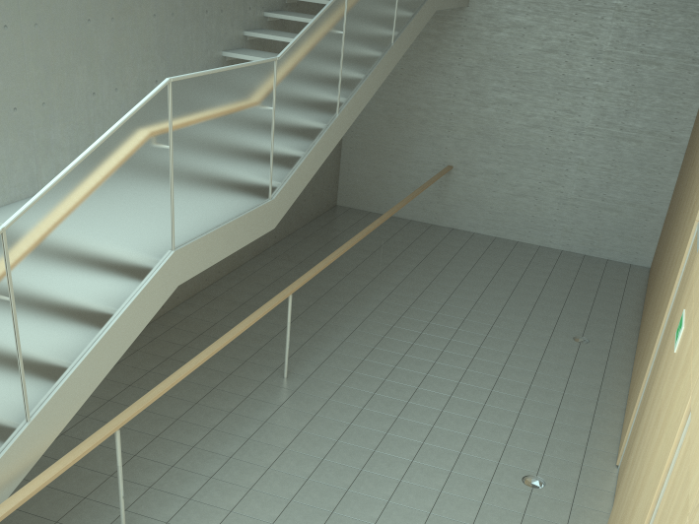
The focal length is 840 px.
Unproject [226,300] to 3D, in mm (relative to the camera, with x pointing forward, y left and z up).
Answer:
(9372, 1343, -427)

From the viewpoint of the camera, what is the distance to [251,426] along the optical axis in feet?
22.4

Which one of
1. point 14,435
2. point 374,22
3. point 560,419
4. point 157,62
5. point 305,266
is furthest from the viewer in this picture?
point 305,266

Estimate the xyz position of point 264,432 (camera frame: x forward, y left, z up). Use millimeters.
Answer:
(6751, 696, -1363)

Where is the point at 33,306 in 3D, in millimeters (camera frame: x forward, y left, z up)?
(4364, 1606, -229)

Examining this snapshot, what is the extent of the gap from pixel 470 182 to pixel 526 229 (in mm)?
1037

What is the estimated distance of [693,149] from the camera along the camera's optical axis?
31.5 ft

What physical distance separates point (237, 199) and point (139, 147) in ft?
4.58

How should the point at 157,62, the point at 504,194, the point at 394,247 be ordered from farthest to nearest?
the point at 504,194, the point at 394,247, the point at 157,62

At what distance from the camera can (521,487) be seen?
6331mm

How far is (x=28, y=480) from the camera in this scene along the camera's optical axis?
580cm

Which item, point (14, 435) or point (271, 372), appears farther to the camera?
point (271, 372)

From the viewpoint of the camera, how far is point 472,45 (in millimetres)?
12234

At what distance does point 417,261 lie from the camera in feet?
37.2

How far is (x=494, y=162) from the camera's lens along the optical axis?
41.0ft

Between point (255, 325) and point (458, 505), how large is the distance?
352 cm

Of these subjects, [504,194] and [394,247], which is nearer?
[394,247]

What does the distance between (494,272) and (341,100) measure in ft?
12.8

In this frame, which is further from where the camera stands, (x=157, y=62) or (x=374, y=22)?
(x=374, y=22)

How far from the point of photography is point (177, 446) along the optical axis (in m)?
6.42

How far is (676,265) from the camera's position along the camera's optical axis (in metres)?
6.68

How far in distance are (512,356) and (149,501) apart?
4.40 metres

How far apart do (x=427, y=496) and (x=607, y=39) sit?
7.58 metres
